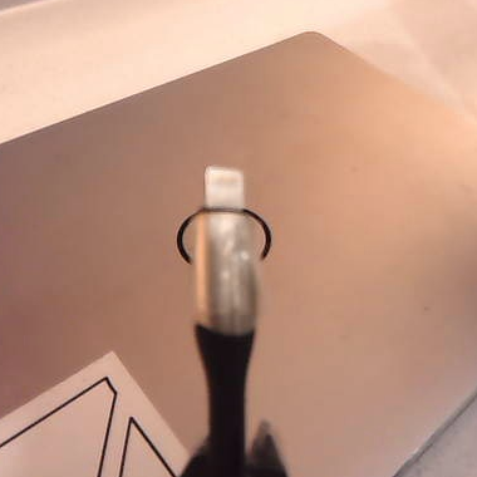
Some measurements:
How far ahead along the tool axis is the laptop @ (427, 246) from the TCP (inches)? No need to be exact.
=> 6 in
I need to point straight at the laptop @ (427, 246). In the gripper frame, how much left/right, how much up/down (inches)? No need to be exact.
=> right 3 in and down 2 in
